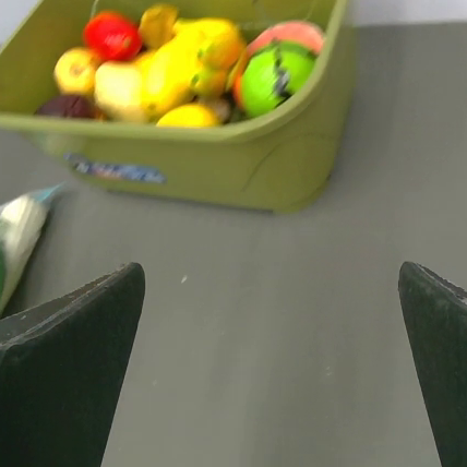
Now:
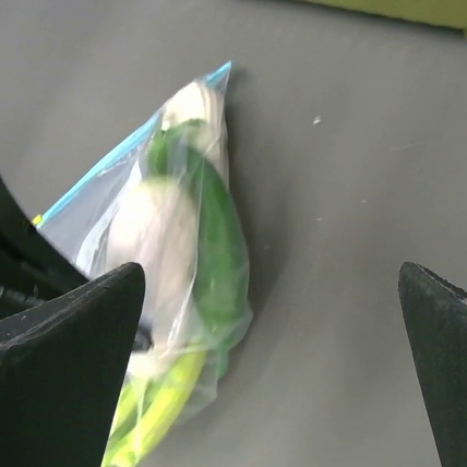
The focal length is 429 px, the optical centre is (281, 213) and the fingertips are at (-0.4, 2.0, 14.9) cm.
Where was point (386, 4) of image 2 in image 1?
[221, 199]
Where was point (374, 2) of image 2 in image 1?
[214, 198]
